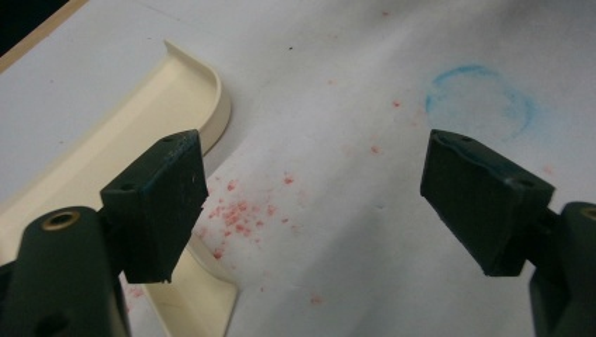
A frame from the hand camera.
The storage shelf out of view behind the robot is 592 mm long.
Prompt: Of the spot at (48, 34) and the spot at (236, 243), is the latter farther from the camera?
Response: Nope.

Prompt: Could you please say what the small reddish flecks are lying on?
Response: The small reddish flecks are lying on the pale, whitish surface.

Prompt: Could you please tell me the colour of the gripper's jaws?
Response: Black or very dark.

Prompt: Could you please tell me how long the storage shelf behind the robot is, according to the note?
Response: According to the note, the storage shelf is 592 mm long.

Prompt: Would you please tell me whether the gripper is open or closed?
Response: The gripper is open.

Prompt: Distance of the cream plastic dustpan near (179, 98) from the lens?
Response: 20.9 cm.

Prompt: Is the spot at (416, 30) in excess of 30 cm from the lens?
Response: Nope.

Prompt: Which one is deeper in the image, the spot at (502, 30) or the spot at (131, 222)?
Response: The spot at (502, 30).

